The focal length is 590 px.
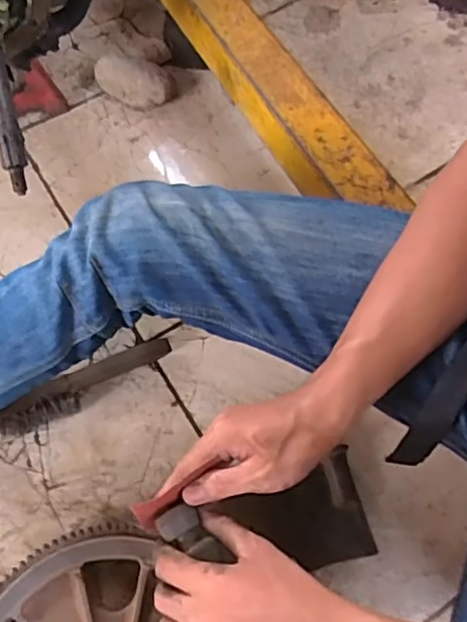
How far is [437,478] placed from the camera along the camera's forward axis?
0.699m

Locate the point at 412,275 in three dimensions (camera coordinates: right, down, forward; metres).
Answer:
(0.125, -0.029, 0.435)

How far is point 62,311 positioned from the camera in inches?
21.31

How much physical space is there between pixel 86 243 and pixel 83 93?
0.482 meters

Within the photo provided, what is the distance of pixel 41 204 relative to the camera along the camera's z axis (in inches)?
31.74

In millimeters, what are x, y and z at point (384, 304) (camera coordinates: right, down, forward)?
(107, -8, 443)

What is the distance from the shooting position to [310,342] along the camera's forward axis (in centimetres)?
51.3

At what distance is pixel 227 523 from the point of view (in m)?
0.447

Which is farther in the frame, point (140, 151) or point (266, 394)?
point (140, 151)

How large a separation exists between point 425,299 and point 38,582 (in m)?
0.450

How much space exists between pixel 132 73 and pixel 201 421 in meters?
0.516

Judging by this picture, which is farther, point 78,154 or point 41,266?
point 78,154

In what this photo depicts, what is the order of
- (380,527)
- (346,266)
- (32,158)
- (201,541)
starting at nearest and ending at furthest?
(201,541), (346,266), (380,527), (32,158)

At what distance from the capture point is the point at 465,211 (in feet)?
1.359

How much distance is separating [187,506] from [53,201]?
20.69 inches

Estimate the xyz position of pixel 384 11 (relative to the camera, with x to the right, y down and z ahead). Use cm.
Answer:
(25.4, -51.3, 97.6)

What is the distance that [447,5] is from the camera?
987 mm

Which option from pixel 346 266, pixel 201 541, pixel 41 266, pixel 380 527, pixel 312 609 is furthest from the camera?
pixel 380 527

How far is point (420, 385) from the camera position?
0.495 meters

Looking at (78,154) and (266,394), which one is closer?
(266,394)

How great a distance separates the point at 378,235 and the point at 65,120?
59.2cm

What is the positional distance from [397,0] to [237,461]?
888 millimetres

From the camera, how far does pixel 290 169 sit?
0.716 m
